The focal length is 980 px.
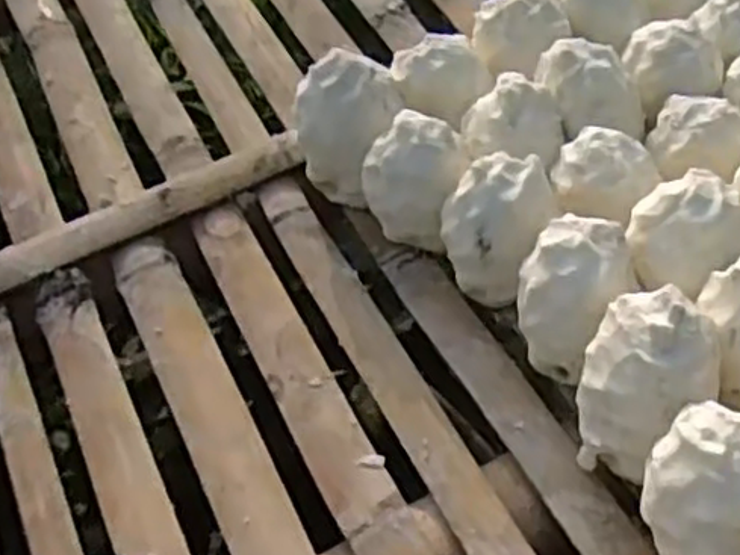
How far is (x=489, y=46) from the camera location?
811 millimetres

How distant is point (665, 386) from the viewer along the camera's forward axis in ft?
1.828

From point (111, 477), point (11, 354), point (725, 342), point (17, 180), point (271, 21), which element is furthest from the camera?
point (271, 21)

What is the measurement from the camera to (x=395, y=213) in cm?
73.7

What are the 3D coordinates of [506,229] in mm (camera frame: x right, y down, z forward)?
(95, -34, 676)

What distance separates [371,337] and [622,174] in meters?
0.220

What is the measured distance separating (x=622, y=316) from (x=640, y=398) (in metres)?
0.050

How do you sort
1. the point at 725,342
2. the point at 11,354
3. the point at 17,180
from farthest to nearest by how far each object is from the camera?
the point at 17,180
the point at 11,354
the point at 725,342

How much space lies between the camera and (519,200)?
0.673 meters

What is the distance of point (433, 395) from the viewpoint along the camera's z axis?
69.4 centimetres

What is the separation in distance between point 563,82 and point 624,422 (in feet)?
0.936

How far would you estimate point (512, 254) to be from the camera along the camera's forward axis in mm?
686

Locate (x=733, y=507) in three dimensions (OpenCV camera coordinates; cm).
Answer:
(19.5, 12.4, 51.2)

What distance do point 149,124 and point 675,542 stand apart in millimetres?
604

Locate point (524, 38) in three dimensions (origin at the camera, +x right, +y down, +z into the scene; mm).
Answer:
(128, -199, 796)

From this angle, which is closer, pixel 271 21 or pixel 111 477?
pixel 111 477

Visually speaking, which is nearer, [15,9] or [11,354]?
[11,354]

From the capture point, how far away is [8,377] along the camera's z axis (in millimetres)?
761

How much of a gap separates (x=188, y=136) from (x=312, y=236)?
0.170m

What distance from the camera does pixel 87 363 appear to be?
0.764 metres

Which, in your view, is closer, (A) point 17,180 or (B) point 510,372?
(B) point 510,372

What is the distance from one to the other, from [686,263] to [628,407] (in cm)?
11.4

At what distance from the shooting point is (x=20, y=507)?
693mm
